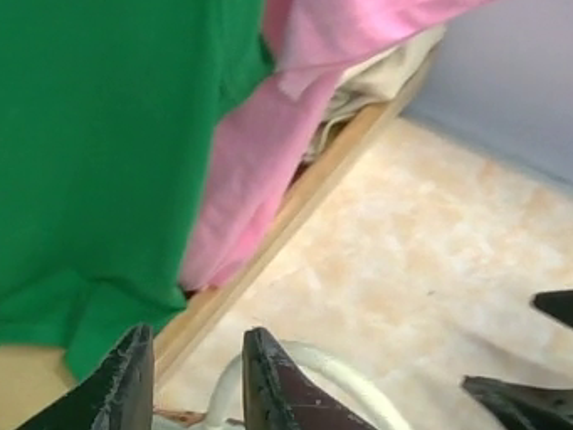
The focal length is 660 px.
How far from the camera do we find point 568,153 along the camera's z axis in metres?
0.699

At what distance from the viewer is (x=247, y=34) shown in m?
0.288

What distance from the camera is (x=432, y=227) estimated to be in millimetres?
614

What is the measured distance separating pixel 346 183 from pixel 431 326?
15.6cm

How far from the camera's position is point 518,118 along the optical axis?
2.289 feet

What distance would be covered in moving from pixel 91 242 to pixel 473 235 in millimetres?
345

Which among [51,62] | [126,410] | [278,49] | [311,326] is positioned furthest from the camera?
[311,326]

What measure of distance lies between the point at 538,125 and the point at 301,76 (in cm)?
43.3

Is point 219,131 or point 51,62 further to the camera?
point 219,131

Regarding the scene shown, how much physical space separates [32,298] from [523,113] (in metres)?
0.502

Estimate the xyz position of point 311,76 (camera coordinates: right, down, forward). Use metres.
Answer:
(0.012, -0.070, 0.345)

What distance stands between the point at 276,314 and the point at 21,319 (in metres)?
0.205

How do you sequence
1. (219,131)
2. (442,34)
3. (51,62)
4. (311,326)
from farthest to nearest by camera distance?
(442,34), (311,326), (219,131), (51,62)

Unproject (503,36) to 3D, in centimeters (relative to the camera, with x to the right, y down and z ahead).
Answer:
(19.6, -16.3, 64.5)

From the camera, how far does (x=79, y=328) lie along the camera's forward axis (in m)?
0.478

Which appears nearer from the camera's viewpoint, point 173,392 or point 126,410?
point 126,410

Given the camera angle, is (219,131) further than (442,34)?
No

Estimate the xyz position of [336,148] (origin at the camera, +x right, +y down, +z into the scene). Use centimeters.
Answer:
(4.2, -5.7, 58.8)

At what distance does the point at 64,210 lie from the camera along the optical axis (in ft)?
1.320

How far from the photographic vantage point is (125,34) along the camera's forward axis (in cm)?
26.8

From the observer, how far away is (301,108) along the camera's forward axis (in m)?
0.383

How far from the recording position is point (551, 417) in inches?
15.45
